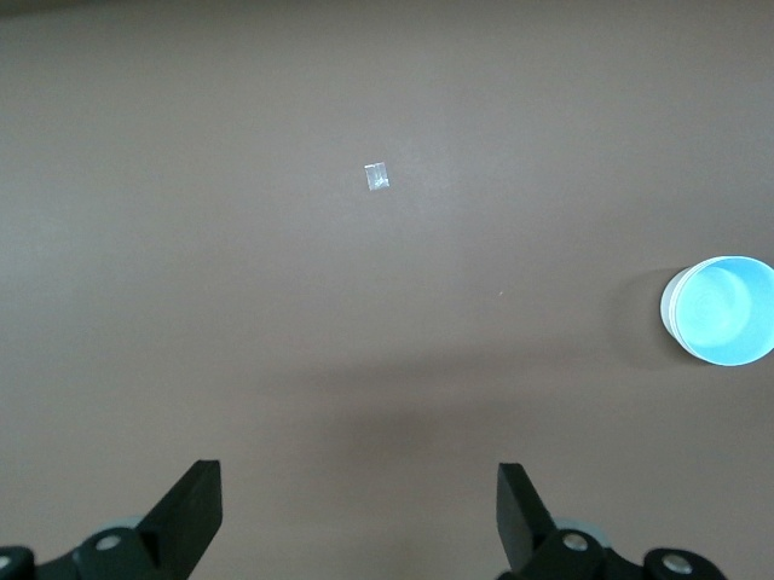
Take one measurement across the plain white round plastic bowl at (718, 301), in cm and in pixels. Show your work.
Real size ≈ 12.3 cm
Edges: (717, 257), (717, 364)
Size in the image = 364 - 257 = 107 px
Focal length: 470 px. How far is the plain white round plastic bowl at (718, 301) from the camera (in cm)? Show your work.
Distance from the camera = focal length * real size / size in the image = 470 * 12.3 / 107 = 54.0 cm
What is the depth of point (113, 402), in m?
0.612
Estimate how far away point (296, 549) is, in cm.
61.6
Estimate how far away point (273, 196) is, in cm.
57.4
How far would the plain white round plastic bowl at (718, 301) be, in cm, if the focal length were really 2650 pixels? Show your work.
Distance from the camera = focal length * real size / size in the image = 2650 * 12.3 / 107 = 304.6 cm
